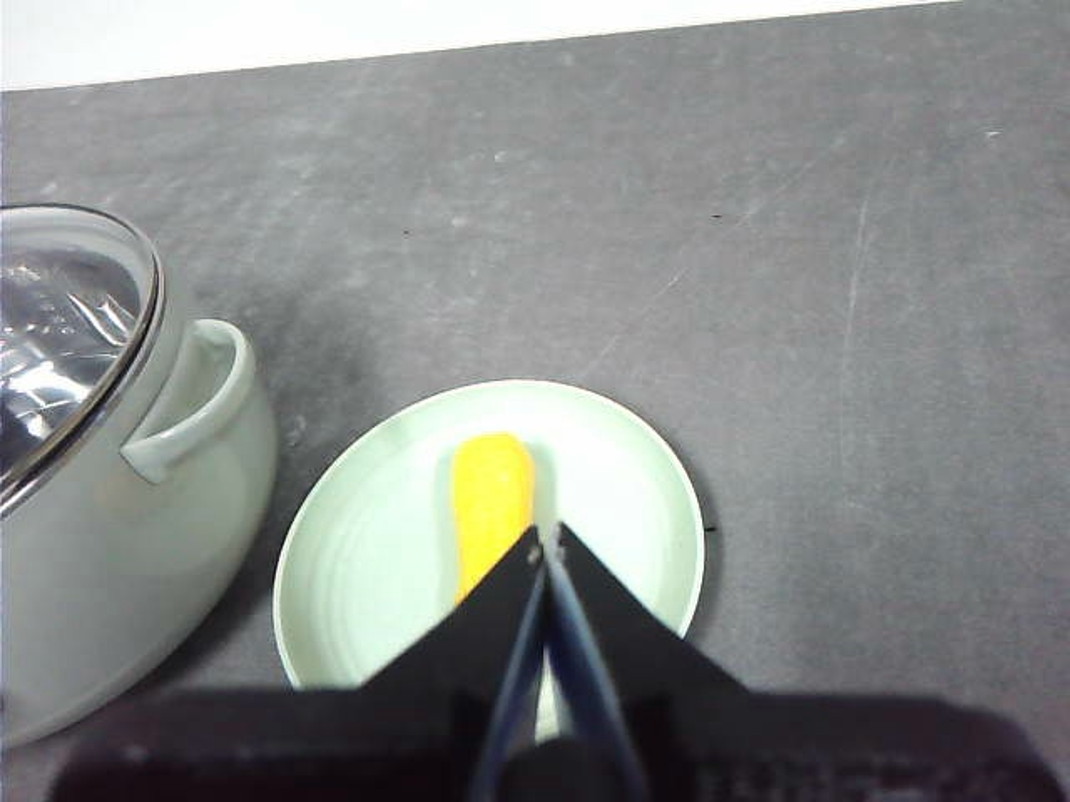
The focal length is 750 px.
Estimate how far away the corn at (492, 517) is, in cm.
34.3
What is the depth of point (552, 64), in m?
0.692
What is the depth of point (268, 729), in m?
0.053
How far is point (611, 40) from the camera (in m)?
0.702
